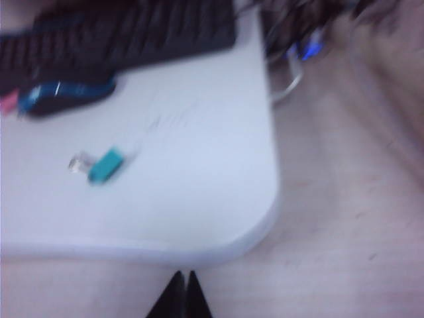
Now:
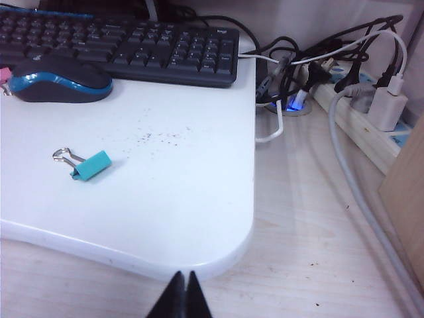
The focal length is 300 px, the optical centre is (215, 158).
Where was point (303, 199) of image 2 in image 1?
[338, 147]
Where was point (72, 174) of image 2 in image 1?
[88, 179]
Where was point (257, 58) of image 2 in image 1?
[259, 9]
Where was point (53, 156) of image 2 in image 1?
[69, 167]
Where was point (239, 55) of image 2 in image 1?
[237, 13]
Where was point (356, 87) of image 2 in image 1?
[373, 9]
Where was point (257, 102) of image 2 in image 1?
[268, 56]
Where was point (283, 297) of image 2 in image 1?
[332, 257]
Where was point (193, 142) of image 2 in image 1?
[201, 117]
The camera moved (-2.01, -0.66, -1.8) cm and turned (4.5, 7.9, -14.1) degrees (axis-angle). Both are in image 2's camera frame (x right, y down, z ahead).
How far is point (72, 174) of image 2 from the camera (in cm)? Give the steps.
Same point in image 1: (88, 179)
Lens distortion: small
Corrected for the turn = (88, 179) rotated by (-4.5, -7.9, 14.1) degrees = (31, 166)
Disparity in x = 31 - 72 = -41 px
Pixels from centre = 31 - 215 = -184 px
Depth = (focal length · move right - pixels from centre · move ahead) / disparity = (300 · (-2.01) - (-184) · (-1.8)) / (-41) = (-603 - 331.2) / (-41) = -934.2 / (-41) = 22.8 cm
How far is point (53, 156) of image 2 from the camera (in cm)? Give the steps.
Same point in image 1: (69, 167)
Lens distortion: small
Corrected for the turn = (69, 167) rotated by (-4.5, -7.9, 14.1) degrees = (14, 148)
Disparity in x = 14 - 53 = -39 px
Pixels from centre = 14 - 215 = -201 px
Depth = (focal length · move right - pixels from centre · move ahead) / disparity = (300 · (-2.01) - (-201) · (-1.8)) / (-39) = (-603 - 361.8) / (-39) = -964.8 / (-39) = 24.7 cm
